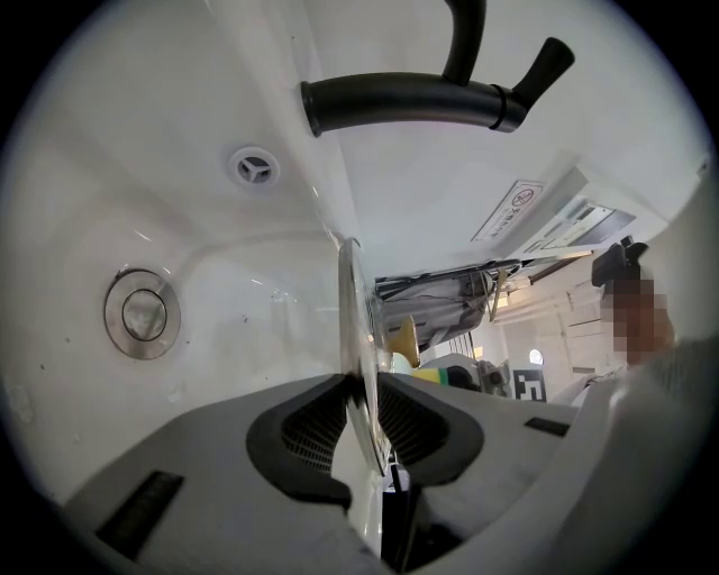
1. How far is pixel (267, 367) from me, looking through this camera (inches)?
about 7 inches
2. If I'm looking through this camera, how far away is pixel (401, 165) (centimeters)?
about 23 centimeters
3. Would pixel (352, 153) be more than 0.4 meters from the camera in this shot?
nope
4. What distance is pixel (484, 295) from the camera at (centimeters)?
about 81 centimeters
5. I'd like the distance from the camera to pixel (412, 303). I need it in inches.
about 34 inches
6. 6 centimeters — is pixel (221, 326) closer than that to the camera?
nope
